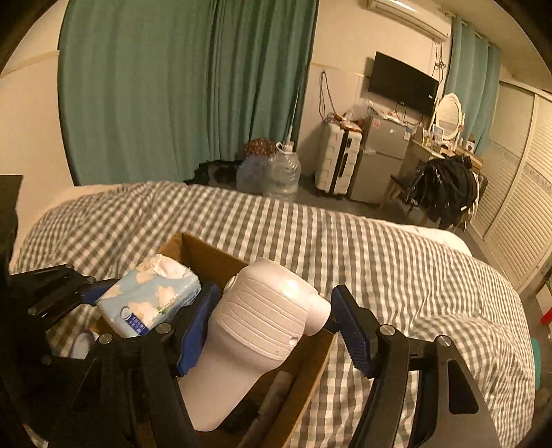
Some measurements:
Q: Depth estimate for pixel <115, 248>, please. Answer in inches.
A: 10.1in
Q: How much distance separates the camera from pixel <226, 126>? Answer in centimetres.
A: 189.2cm
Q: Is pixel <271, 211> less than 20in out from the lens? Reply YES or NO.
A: YES
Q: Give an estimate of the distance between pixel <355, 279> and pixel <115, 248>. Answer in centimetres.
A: 36.4cm
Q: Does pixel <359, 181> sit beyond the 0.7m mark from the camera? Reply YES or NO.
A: YES
